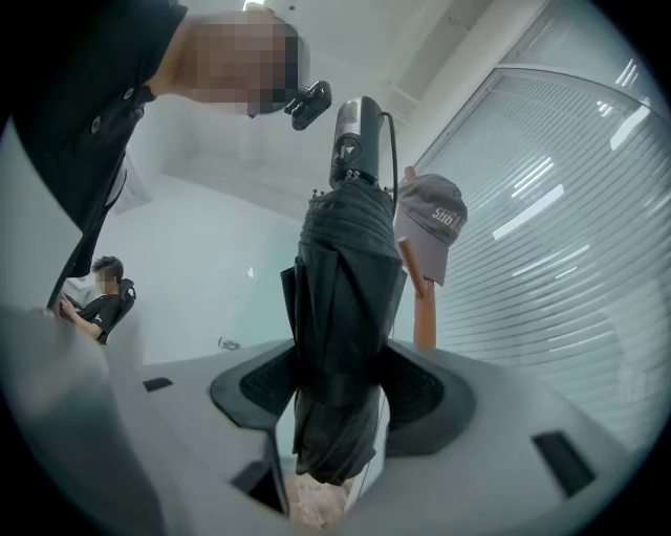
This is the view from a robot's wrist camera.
Prompt: Now determine: point x=234, y=251 or the umbrella @ x=344, y=304, which is farther from the camera?
[A] the umbrella @ x=344, y=304
[B] point x=234, y=251
Response: B

Prompt: Guess how far point x=254, y=178 is from the lens.
[A] 2.61 m
[B] 1.85 m
Response: B

Prompt: Check if point x=320, y=243 is closer to camera than point x=191, y=229.
[A] Yes
[B] No
Response: A

Prompt: What is the depth value of point x=234, y=209?
[A] 0.45 m
[B] 0.83 m
[C] 0.24 m
[D] 1.53 m
Response: D

